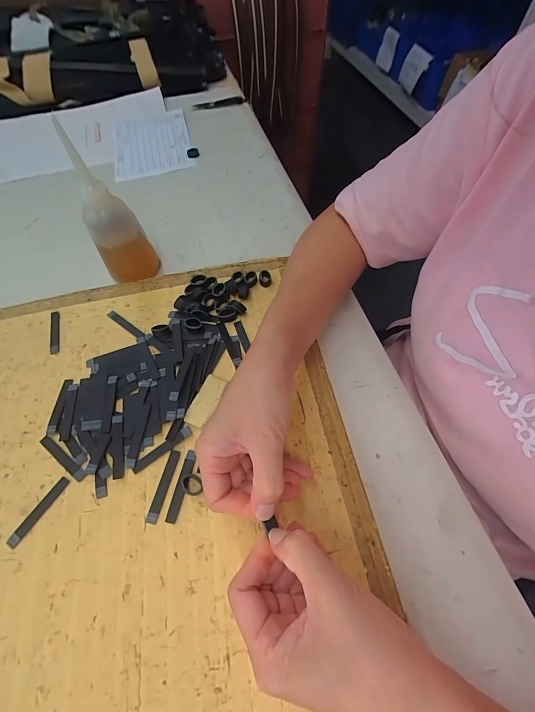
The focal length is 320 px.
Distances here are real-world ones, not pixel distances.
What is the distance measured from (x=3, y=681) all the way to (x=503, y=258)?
0.46 metres

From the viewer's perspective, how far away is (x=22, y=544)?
263mm

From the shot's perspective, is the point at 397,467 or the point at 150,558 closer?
the point at 150,558

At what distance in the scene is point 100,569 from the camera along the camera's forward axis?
0.25 m

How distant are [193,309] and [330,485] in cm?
23.2

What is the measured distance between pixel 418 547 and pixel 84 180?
46.0 cm

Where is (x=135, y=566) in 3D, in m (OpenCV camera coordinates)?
(-0.104, 0.166, 0.251)

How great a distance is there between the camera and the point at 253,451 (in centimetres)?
22.0

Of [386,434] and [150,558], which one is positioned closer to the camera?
[150,558]

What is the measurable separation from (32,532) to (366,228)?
0.41 m

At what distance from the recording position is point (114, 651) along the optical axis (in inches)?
8.91

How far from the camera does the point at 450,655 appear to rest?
0.23 m

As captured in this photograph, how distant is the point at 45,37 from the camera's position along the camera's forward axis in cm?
67.2

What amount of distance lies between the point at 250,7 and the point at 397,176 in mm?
1405

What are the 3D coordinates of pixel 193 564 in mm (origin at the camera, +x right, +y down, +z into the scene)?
(-59, 164, 251)

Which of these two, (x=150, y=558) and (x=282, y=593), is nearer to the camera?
(x=282, y=593)

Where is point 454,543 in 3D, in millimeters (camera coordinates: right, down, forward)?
(152, 153, 259)

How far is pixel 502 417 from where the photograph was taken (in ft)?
0.81

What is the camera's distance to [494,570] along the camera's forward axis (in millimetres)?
248

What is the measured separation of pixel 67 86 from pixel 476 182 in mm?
865

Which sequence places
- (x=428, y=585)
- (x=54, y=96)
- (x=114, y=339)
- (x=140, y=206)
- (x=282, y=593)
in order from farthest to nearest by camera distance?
(x=54, y=96), (x=140, y=206), (x=114, y=339), (x=428, y=585), (x=282, y=593)

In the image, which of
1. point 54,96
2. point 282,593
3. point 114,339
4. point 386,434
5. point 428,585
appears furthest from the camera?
point 54,96

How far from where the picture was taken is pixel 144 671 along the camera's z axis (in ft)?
0.72
